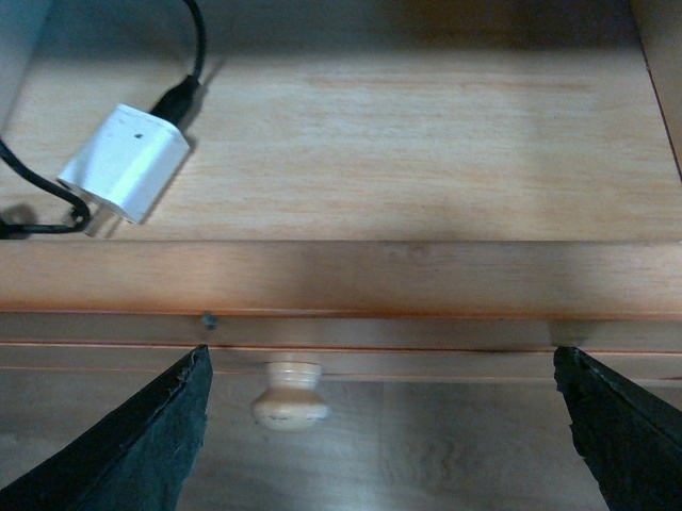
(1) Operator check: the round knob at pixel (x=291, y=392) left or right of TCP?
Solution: I'd say left.
